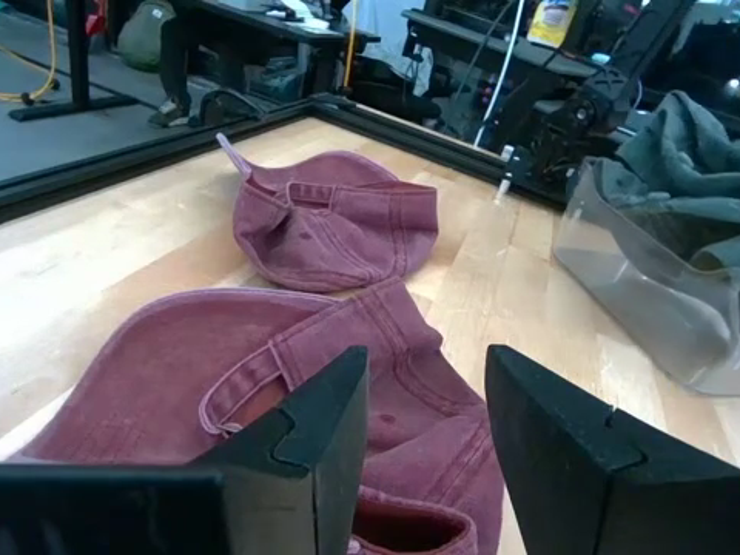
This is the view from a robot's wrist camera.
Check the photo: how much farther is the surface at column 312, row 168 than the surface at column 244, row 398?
0.242m
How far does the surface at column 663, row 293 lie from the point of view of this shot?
0.407m
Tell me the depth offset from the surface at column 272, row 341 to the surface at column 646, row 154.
0.202m
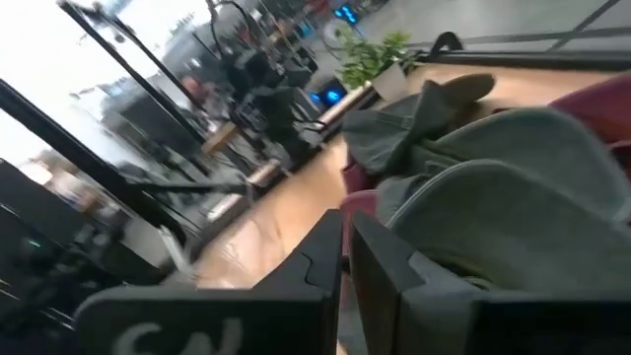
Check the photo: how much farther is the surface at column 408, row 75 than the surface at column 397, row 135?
0.229m
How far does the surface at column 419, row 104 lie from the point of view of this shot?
0.403m
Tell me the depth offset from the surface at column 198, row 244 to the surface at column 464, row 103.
-0.332m
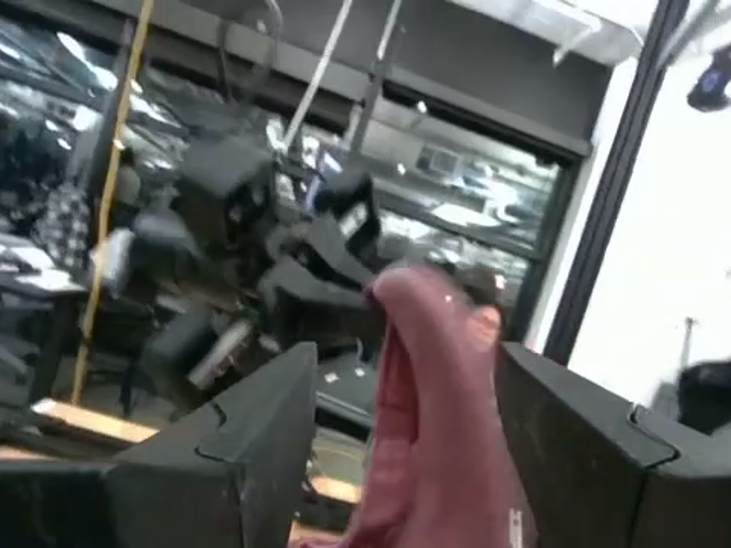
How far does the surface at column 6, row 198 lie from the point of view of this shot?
2.813m
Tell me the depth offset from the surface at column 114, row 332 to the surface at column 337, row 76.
0.523m
